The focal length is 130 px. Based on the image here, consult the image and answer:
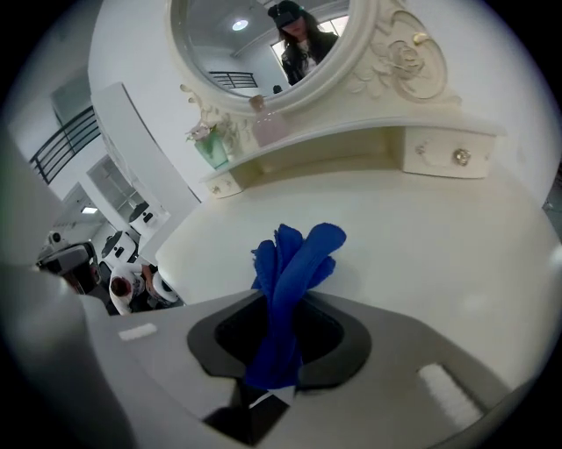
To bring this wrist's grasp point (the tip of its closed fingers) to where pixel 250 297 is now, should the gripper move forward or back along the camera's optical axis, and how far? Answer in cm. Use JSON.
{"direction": "back", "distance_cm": 2.1}

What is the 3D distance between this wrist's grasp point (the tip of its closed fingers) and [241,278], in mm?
78

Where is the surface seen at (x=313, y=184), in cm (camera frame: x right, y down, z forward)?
(6.6, -7.5, 24.4)

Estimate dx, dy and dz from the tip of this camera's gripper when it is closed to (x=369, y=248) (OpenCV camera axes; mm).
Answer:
(100, -27, 15)

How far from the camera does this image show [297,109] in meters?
0.233

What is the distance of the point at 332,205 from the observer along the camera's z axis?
188 millimetres

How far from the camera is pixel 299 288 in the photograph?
0.288ft

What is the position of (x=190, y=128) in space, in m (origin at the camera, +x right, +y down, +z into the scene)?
(-0.383, -0.410, 0.432)

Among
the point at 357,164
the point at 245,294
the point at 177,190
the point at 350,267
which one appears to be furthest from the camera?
the point at 177,190

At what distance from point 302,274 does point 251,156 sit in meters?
0.260

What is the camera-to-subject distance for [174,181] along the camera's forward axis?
2.589ft

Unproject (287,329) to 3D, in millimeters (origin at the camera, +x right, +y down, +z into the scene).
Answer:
(6, 85, 88)

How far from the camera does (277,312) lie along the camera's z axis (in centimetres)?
8.8

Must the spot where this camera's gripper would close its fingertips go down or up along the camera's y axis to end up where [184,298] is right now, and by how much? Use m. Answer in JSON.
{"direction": "down", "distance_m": 0.074}

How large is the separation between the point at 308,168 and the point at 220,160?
25.7 cm

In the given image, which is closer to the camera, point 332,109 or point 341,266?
point 341,266

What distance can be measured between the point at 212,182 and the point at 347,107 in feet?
1.328

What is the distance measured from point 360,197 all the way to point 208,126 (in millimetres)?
422

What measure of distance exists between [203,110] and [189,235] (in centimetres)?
39.7

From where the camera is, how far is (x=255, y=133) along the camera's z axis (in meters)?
0.252

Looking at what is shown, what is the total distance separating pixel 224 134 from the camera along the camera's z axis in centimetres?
34.6

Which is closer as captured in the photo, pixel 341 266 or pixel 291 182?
pixel 341 266

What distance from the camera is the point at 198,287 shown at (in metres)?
0.185

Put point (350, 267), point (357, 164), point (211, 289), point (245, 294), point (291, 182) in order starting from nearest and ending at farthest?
point (245, 294) < point (350, 267) < point (211, 289) < point (357, 164) < point (291, 182)

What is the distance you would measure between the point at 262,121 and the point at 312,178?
157 millimetres

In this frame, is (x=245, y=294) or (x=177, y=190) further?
(x=177, y=190)

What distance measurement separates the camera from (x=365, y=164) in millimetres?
216
